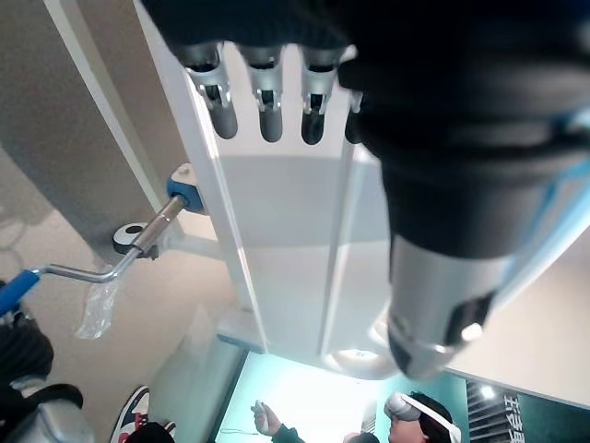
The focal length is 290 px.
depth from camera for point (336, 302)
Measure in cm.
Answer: Approximately 39 centimeters.
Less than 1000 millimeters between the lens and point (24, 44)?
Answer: yes
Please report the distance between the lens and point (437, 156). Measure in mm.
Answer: It's roughly 54 millimeters from the lens.
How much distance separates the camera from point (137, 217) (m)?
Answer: About 0.77 meters.
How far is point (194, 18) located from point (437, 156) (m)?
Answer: I get 0.07 meters.
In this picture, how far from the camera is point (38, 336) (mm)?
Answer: Somewhere near 283 millimeters.
